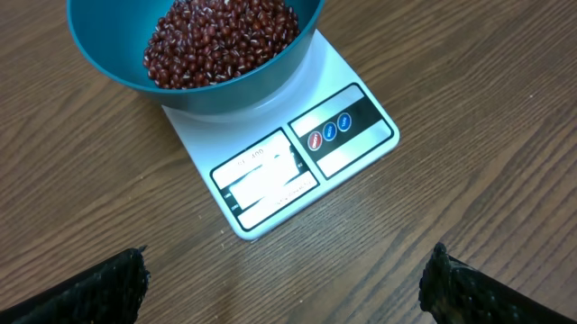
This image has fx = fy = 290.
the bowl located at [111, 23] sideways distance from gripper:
left by 130 mm
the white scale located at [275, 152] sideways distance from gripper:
left by 11 mm
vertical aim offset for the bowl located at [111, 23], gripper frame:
up by 71 mm
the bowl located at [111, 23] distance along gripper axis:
163 mm
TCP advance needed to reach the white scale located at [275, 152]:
141 mm
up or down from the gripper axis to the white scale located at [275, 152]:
down
